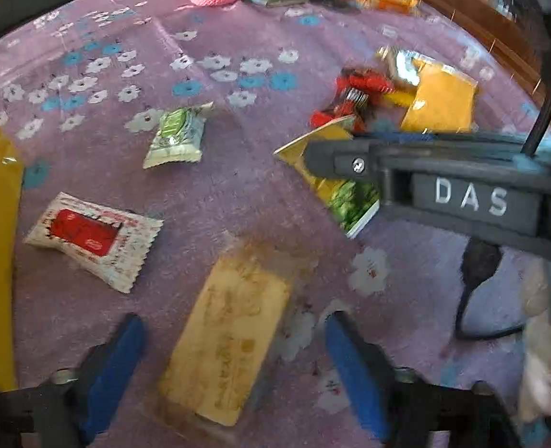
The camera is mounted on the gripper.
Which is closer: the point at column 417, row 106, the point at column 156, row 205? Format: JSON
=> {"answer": "point at column 156, row 205"}
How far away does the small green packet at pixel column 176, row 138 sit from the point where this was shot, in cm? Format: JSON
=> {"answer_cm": 14.9}
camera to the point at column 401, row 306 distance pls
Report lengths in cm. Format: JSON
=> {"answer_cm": 13.1}
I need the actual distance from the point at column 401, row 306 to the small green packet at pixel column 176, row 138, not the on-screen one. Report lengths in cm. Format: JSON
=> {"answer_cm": 14.4}
